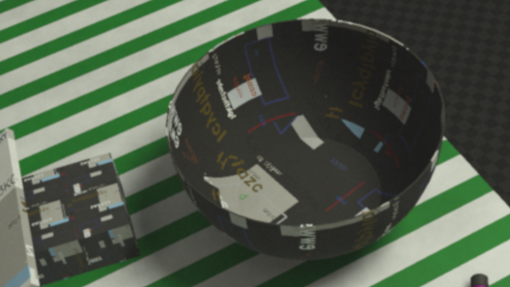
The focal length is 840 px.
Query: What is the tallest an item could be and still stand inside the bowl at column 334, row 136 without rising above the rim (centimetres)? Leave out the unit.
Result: 10.7
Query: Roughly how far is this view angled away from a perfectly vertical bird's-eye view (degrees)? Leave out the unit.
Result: 41
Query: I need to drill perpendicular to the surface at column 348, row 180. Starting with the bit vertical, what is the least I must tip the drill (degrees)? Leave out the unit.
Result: 0
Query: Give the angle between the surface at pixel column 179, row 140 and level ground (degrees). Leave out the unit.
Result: 80
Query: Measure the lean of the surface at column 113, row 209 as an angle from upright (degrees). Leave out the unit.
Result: 90
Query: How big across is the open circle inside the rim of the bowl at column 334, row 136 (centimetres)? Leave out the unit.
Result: 22.3
